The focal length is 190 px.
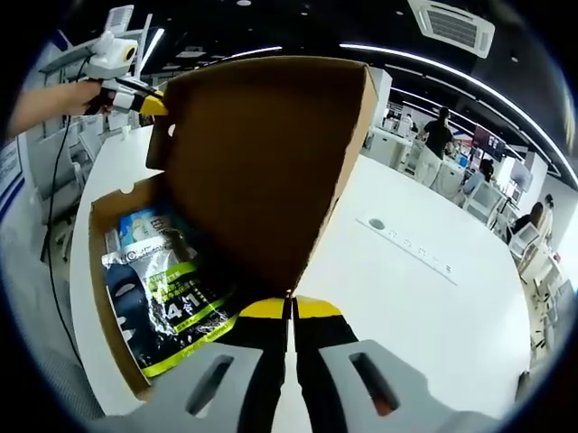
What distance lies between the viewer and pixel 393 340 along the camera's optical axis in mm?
186

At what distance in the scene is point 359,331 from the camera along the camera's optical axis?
200mm

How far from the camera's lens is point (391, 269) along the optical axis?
298 millimetres

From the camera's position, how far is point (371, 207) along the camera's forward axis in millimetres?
475

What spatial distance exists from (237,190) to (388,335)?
0.861 ft

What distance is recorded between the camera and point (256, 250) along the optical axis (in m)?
0.17

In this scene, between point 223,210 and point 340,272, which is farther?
point 340,272

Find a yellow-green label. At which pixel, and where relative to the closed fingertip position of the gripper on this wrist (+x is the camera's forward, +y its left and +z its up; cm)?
(181,271), offset (4.1, 12.4, -0.6)

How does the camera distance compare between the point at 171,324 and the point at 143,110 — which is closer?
the point at 171,324

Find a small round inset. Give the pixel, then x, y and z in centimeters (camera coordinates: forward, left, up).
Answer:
(377,223), at (41.3, -20.3, -2.3)

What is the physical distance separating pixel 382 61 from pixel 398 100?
1.89 m

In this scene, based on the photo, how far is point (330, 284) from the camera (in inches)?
10.26

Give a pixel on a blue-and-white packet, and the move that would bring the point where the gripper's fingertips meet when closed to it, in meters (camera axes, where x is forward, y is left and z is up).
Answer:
[144,225], offset (0.099, 0.231, 0.036)

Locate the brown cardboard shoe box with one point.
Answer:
[97,271]

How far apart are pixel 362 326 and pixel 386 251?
0.18m

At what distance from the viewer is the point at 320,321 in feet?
0.25

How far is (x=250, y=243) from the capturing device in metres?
0.17

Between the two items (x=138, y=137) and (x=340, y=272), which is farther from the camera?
(x=138, y=137)

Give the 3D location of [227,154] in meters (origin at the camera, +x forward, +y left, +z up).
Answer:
(0.174, 0.062, 0.058)

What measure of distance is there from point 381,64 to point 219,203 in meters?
5.86

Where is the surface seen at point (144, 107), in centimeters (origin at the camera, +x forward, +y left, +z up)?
(18.7, 21.7, 15.7)
